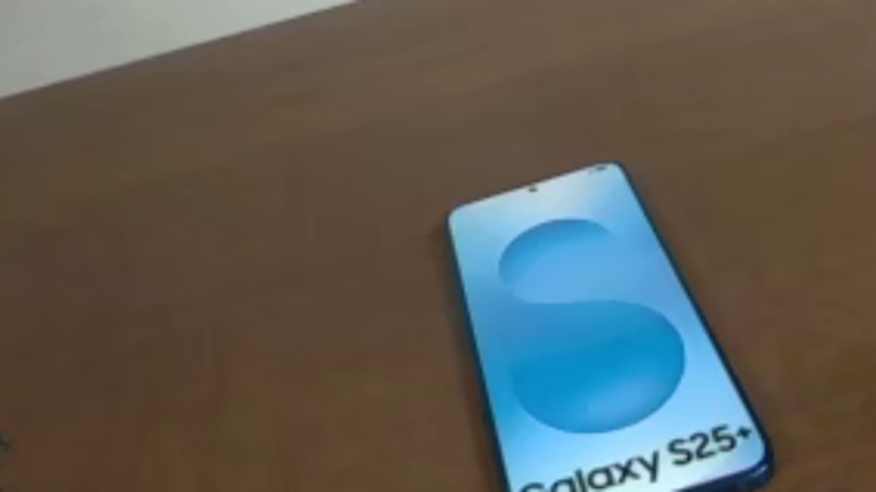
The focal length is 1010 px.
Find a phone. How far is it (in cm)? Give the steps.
Pixel: (626, 425)
Opposite edges: (482, 386), (701, 318)
Span in the image = √((701 - 482)² + (386 - 318)²) = 229 px
Actual span ≈ 7.4 cm
Distance = focal length · actual span / span in the image = 1010 · 7.4 / 229 = 32.6 cm
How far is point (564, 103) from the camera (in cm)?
47.3
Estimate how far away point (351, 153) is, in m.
0.479
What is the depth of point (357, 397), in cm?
34.3
